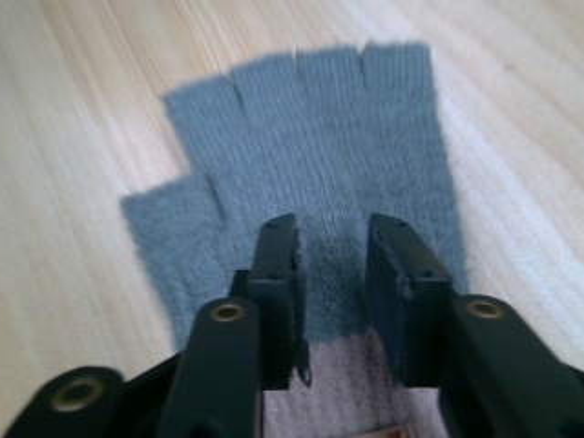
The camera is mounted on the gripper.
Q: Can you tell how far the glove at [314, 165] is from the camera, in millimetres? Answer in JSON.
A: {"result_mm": 132}
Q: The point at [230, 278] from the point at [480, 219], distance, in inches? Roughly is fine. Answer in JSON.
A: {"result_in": 4}
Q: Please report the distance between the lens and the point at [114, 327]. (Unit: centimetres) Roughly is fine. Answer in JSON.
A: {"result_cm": 15}
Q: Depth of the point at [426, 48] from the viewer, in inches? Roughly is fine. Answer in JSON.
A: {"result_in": 6}
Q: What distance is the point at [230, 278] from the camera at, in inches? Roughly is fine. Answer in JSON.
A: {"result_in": 5}
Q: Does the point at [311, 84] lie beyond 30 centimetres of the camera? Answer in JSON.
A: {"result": false}
